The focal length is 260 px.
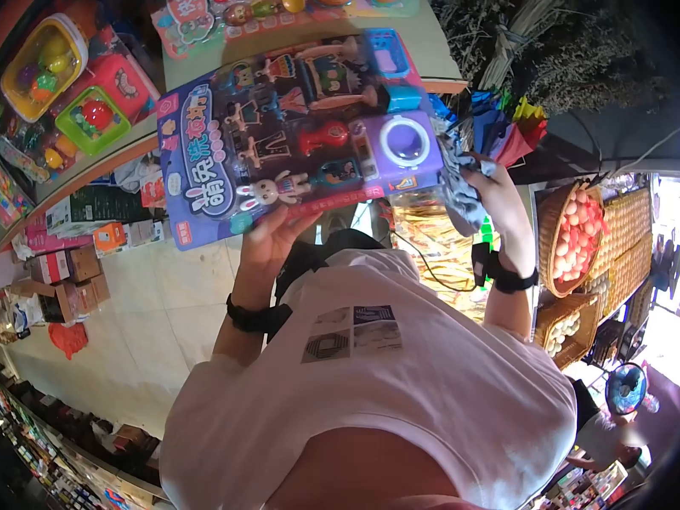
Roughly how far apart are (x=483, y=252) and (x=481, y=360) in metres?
0.203

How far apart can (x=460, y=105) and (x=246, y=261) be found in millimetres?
826

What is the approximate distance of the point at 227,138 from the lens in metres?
0.318

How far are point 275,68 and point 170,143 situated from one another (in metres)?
0.199

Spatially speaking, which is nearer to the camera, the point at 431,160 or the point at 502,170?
the point at 502,170

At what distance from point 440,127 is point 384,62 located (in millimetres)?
135

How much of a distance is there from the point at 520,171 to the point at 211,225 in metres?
1.287

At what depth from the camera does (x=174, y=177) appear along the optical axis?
32.5 cm

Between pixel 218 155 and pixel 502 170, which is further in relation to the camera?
pixel 218 155

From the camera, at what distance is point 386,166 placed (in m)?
0.326

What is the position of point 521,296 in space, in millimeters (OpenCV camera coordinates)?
(266, 62, 314)

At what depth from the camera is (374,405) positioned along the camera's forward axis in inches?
6.75

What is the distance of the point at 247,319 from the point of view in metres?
0.344

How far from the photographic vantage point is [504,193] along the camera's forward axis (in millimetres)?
270

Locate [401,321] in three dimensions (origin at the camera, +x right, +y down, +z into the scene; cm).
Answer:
(6.6, 7.1, 27.0)

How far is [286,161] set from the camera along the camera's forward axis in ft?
1.088

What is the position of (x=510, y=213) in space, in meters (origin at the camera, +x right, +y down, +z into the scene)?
(0.208, -0.047, 0.267)

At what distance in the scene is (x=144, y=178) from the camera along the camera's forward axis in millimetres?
758

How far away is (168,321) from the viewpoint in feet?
4.776

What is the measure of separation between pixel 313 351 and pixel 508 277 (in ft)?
0.933
